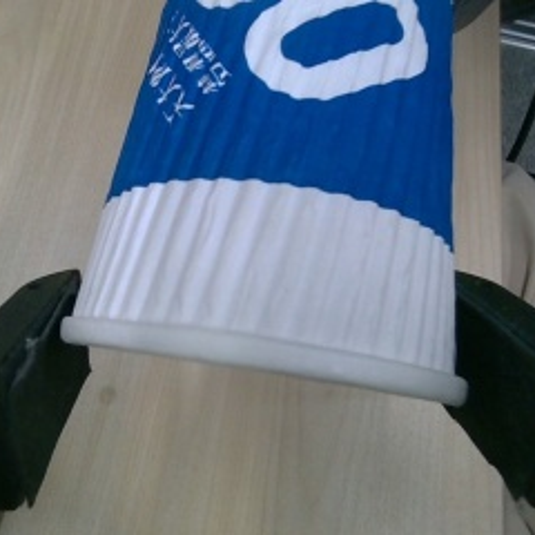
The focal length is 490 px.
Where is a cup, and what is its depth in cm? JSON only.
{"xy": [270, 261], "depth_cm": 5.6}
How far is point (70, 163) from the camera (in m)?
0.204
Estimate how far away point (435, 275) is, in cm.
6.3
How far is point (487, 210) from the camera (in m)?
0.217
